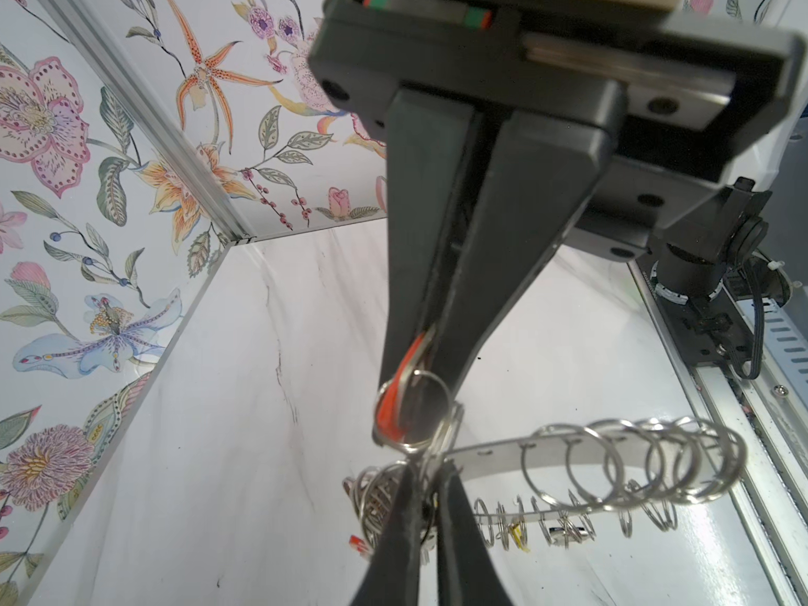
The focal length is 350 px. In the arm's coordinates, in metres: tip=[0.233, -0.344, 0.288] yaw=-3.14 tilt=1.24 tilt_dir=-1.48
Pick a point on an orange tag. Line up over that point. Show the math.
Orange tag: at (391, 409)
Spot straight below the gripper: (512, 594)
Error right in the picture: about -0.002 m
Error up in the picture: about 0.009 m
Picture right, in the arm's axes = (cos(yaw), sin(yaw)) = (cos(-3.14), sin(-3.14)) = (-1.000, -0.002)
Picture up, in the arm's axes = (-sin(yaw), cos(yaw)) = (0.002, -1.000)
Move = error right * picture right + error up * picture up = -0.002 * (-1.000, -0.002) + 0.009 * (0.002, -1.000) = (0.002, -0.009) m
Target = tip + move = (0.233, -0.344) + (0.002, -0.009) = (0.235, -0.353) m
Distance to move = sqrt(0.002^2 + (-0.009)^2) = 0.009 m
Lined up to begin with (within 0.02 m)? 0.009 < 0.02, so yes
